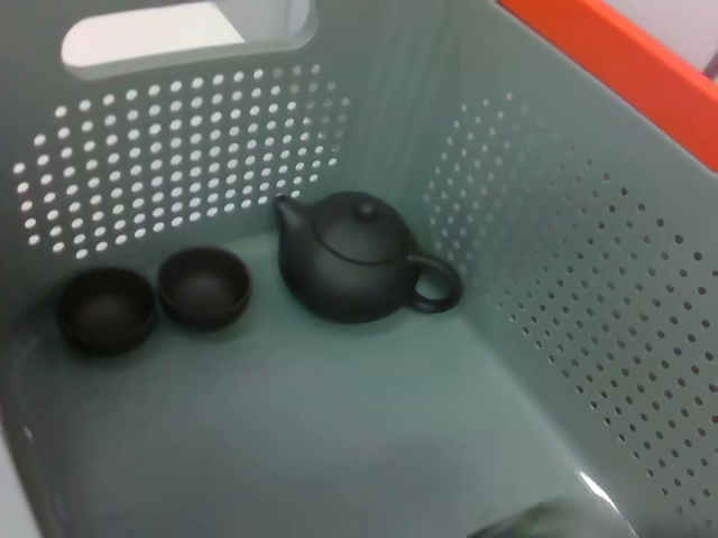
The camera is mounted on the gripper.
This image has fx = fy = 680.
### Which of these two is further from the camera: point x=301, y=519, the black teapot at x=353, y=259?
black teapot at x=353, y=259

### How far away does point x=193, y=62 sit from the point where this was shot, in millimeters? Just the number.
301

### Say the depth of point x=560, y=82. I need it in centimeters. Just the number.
30.0

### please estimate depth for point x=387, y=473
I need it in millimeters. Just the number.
330

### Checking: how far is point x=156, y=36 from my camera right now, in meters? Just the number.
0.469

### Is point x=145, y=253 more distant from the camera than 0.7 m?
no

